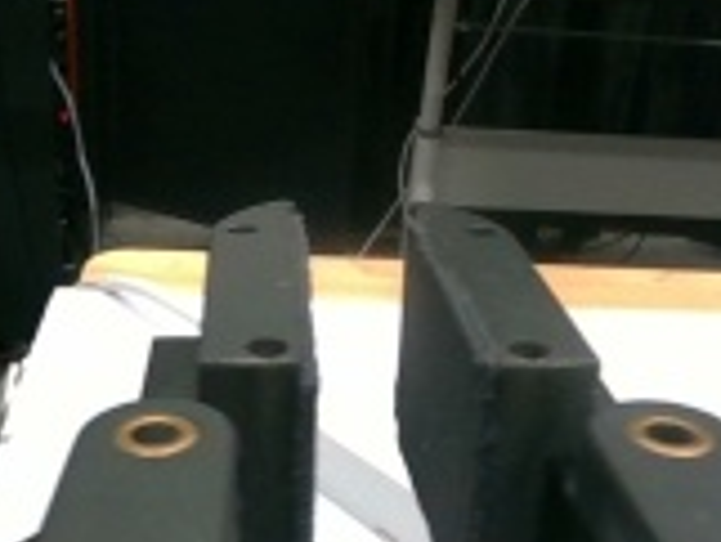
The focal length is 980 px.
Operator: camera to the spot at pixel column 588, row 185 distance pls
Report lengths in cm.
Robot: 195.9
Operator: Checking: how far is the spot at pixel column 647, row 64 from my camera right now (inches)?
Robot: 86.5
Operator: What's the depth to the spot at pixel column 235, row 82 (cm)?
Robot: 203.0
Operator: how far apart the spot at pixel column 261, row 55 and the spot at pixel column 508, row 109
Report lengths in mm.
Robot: 577
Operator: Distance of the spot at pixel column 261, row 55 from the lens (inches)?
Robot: 79.0
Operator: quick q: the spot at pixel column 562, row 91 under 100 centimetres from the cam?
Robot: No.
